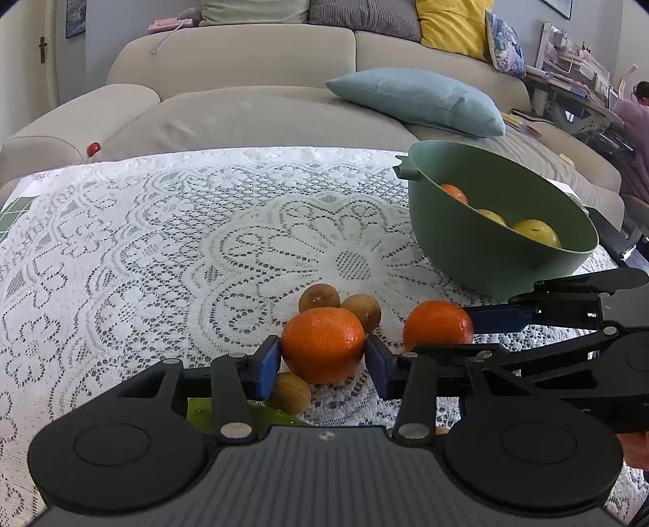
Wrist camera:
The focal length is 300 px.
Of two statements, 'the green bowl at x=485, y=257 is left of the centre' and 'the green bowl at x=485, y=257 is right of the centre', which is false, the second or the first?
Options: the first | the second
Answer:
the first
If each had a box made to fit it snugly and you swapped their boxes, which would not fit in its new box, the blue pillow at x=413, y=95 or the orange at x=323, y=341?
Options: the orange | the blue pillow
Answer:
the blue pillow
